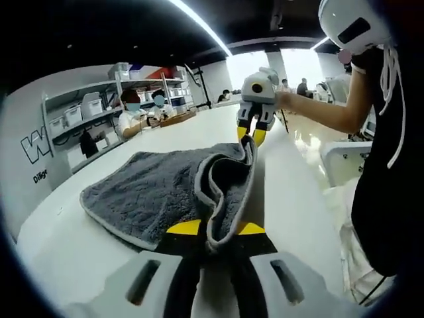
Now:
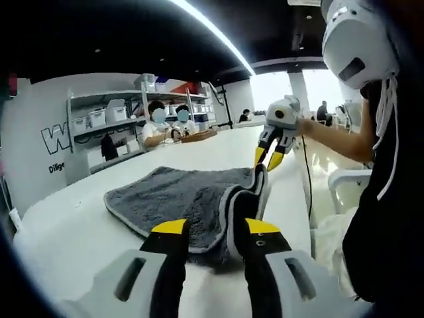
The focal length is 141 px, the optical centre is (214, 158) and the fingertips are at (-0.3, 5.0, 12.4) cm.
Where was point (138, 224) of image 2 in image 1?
[117, 224]
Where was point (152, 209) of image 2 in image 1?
[130, 203]
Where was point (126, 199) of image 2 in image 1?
[102, 196]
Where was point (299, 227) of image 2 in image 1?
[304, 202]
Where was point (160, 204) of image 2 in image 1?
[140, 195]
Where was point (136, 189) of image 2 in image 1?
[112, 181]
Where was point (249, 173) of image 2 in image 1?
[238, 148]
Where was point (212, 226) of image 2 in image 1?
[204, 213]
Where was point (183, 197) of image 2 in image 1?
[166, 182]
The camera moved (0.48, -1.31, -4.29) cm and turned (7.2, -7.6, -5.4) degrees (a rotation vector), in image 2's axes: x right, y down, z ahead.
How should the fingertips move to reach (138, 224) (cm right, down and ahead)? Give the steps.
In image 1: (117, 224)
Lens distortion: too large to triangulate
Depth ≈ 18.2 cm
Right of the camera ≈ -12.0 cm
Down from the camera ≈ 10.4 cm
Offset = (right, down, depth) − fingertips = (-12.0, 10.4, 18.2) − (-0.3, 5.0, 12.4) = (-11.7, 5.4, 5.8) cm
Between the fingers? no
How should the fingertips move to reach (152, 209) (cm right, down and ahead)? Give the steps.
In image 1: (130, 203)
Lens distortion: too large to triangulate
Depth ≈ 22.3 cm
Right of the camera ≈ -11.3 cm
Down from the camera ≈ 9.1 cm
Offset = (right, down, depth) − fingertips = (-11.3, 9.1, 22.3) − (-0.3, 5.0, 12.4) = (-11.0, 4.1, 9.9) cm
Between the fingers? no
